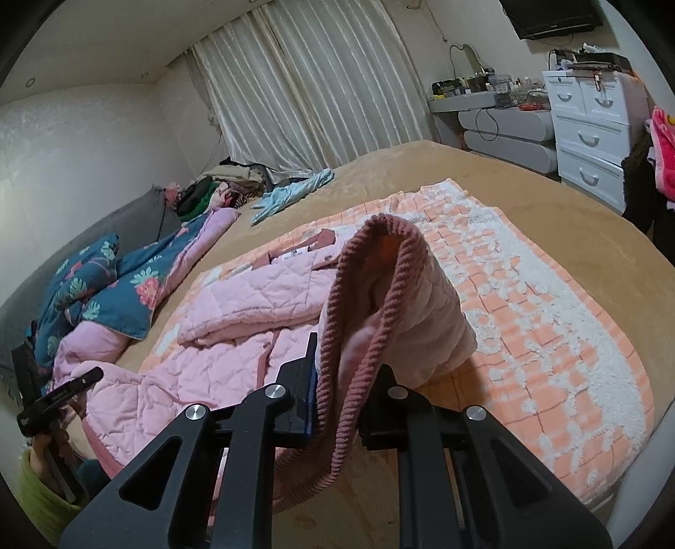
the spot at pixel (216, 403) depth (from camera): 12.3 in
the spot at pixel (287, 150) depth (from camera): 103.1 in
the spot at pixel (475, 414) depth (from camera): 2.5 in
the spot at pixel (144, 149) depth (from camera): 78.6 in
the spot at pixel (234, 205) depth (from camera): 85.2 in
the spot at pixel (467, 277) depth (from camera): 14.3 in
